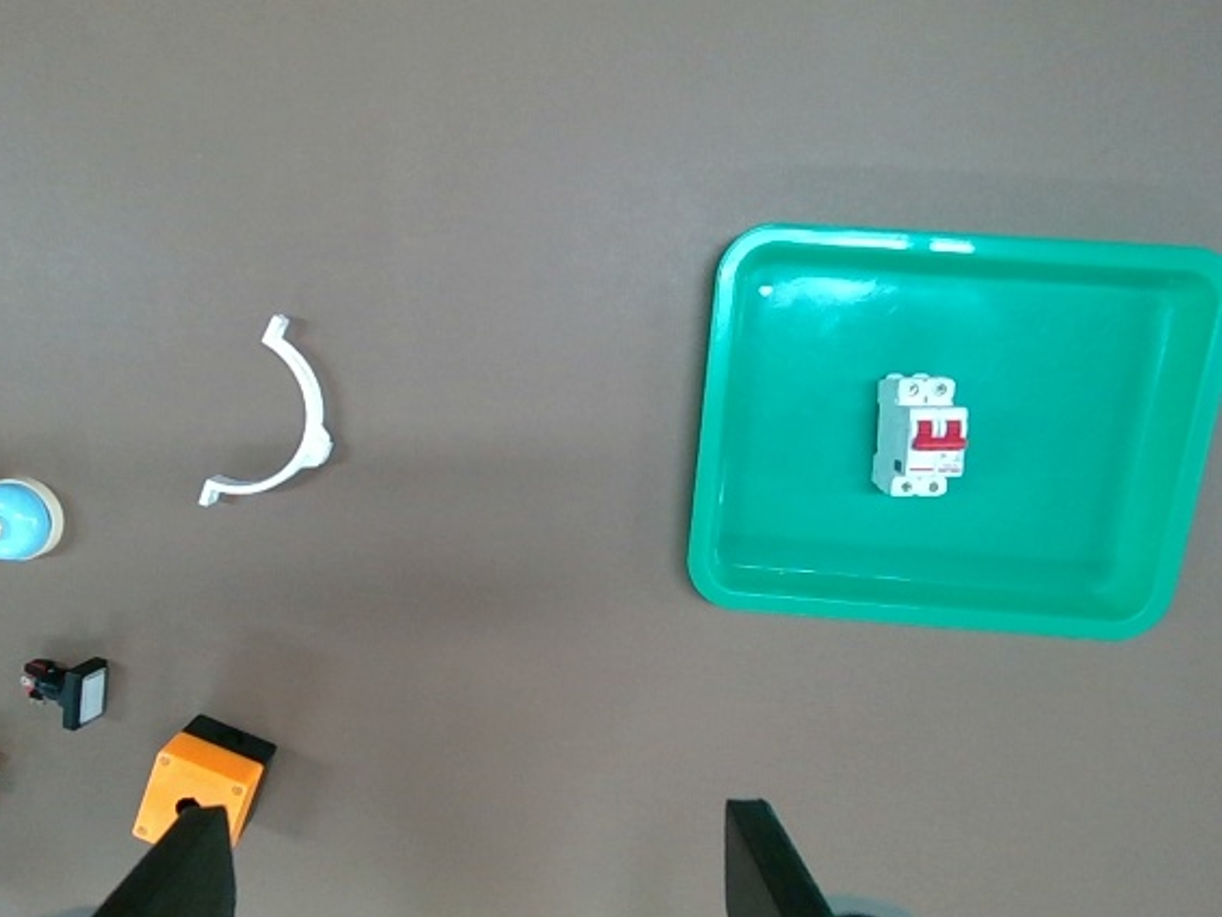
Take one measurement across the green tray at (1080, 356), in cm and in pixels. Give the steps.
Actual span ≈ 26.3 cm
Edges: (942, 626), (973, 237)
Span in the image = √((973 - 942)² + (626 - 237)²) = 390 px
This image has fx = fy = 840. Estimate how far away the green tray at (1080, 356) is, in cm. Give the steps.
Depth = focal length · actual span / span in the image = 840 · 26.3 / 390 = 56.6 cm
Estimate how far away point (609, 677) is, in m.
0.65
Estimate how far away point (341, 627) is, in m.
0.65
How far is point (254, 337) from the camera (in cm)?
61.1
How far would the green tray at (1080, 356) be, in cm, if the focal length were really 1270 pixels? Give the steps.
Depth = focal length · actual span / span in the image = 1270 · 26.3 / 390 = 85.6 cm
